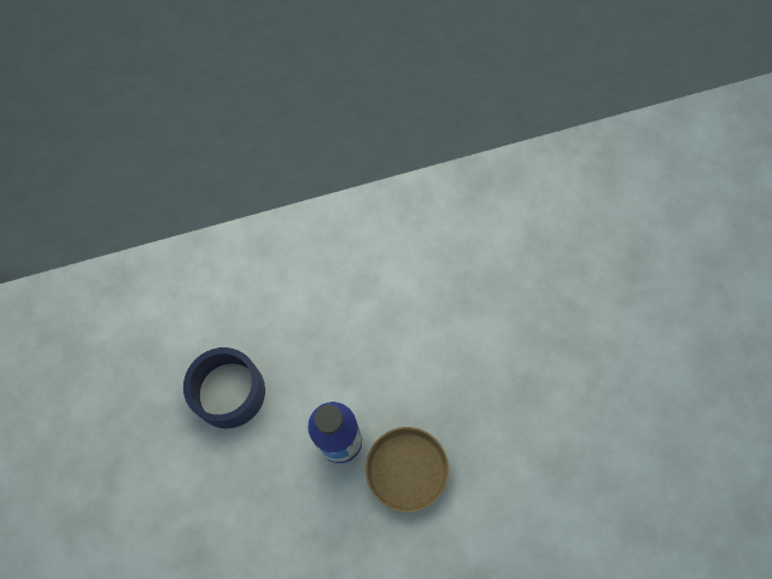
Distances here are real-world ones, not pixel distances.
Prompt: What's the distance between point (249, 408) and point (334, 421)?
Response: 158 millimetres

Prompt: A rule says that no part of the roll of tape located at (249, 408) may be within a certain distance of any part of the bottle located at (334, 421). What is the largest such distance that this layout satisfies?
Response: 83 millimetres

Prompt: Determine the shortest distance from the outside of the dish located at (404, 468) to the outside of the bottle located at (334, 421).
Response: 13 millimetres

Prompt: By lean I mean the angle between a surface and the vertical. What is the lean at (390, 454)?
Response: 90°

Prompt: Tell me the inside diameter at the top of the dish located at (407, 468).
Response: 96 millimetres

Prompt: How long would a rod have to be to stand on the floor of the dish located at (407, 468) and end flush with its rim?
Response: 16 millimetres

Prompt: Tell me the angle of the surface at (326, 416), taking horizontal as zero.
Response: 0°

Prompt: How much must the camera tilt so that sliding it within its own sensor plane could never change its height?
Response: 21°

